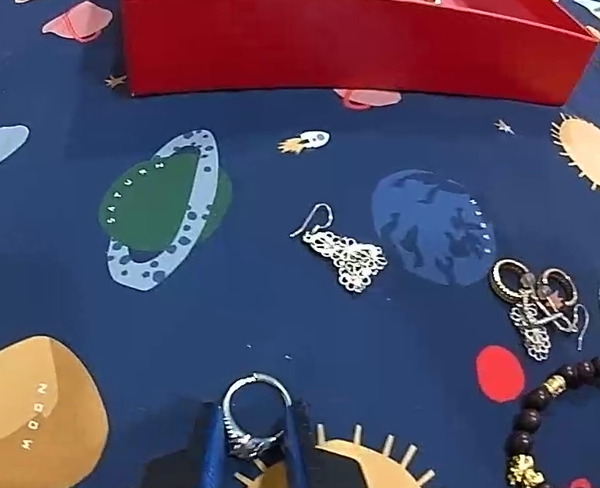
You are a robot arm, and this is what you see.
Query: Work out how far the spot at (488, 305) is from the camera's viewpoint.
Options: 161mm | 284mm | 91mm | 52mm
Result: 161mm
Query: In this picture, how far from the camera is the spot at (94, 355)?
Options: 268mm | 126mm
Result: 126mm
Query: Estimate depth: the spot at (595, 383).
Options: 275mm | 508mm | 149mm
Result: 149mm
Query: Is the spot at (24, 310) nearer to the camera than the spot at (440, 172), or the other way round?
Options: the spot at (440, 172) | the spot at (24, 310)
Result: the spot at (24, 310)
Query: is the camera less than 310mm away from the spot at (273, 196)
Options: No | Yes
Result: Yes
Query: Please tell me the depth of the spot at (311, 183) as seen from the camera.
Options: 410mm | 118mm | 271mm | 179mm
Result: 179mm
